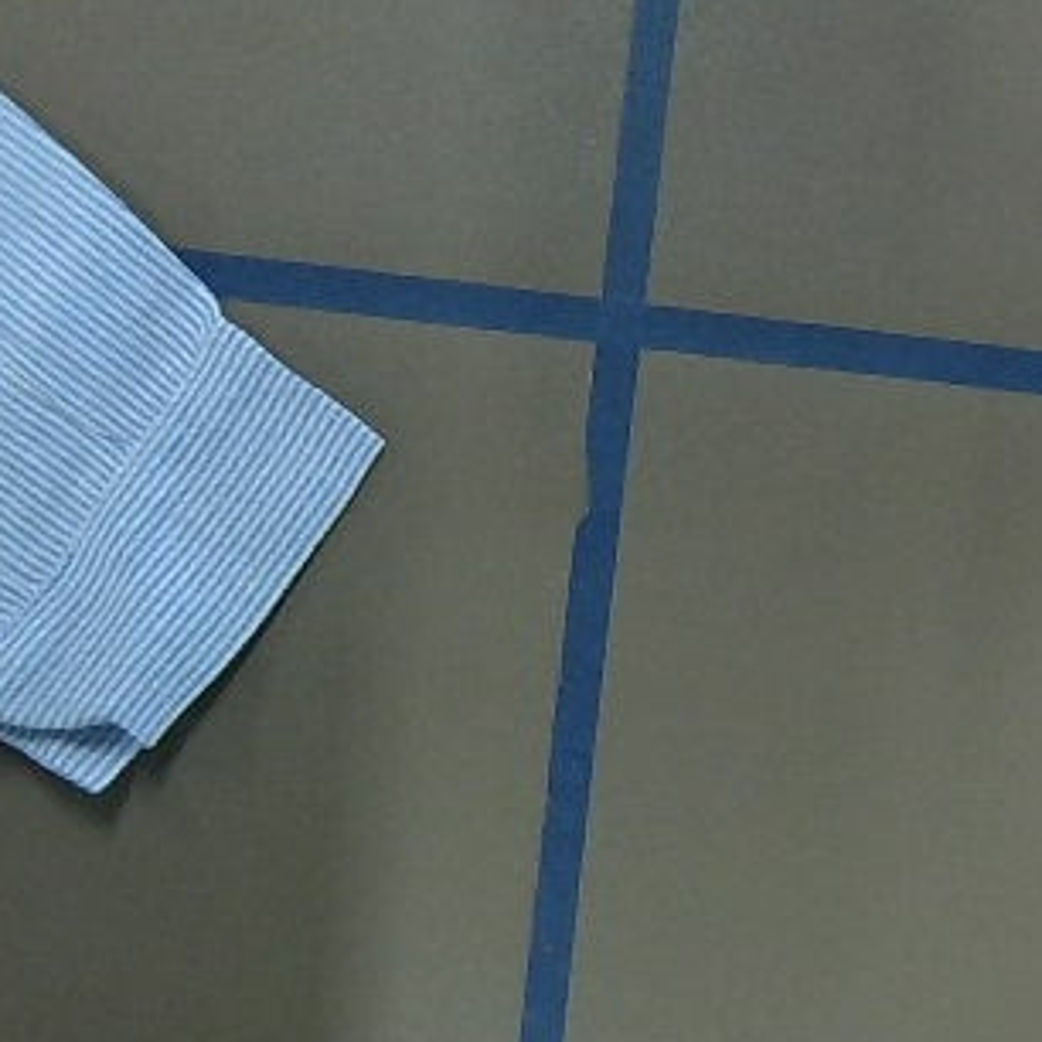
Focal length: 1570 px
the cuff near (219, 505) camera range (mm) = 348
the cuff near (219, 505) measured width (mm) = 42
